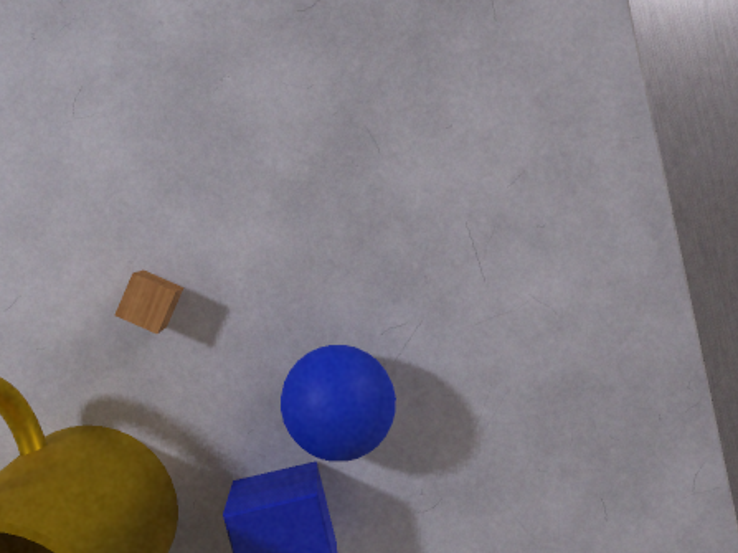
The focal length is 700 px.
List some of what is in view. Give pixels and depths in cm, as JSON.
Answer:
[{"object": "cube", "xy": [149, 301], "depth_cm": 25.4}, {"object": "ball", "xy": [337, 403], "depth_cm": 23.8}, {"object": "block", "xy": [281, 534], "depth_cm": 24.7}]

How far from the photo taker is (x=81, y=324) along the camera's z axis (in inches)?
10.62

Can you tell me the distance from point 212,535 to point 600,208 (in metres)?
0.204

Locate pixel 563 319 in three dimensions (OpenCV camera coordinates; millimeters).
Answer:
(77, 17, 286)

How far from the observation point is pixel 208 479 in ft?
0.915

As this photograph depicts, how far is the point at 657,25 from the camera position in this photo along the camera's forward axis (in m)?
0.894

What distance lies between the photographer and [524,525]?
292 millimetres

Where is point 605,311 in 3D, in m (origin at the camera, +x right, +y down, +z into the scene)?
(0.094, 0.014, 0.287)

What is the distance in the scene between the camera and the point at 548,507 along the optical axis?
0.957 feet

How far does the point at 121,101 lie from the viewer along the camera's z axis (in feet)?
0.868

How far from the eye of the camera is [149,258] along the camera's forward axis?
0.886ft

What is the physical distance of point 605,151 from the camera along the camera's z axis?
0.282 metres
